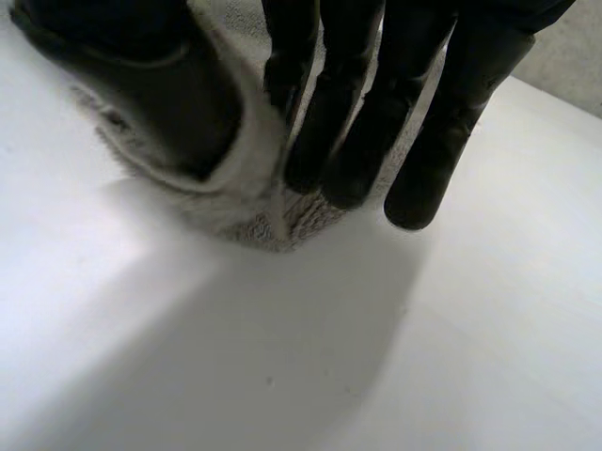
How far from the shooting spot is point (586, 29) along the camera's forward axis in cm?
48.6

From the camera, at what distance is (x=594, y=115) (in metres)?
0.520

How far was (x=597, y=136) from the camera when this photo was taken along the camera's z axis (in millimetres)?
459

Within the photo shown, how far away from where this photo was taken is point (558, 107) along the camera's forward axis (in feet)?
1.619

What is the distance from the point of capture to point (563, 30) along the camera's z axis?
1.635 feet

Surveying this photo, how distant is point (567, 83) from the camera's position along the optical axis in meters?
0.521

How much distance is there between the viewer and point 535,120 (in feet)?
1.460

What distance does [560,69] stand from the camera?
0.519m
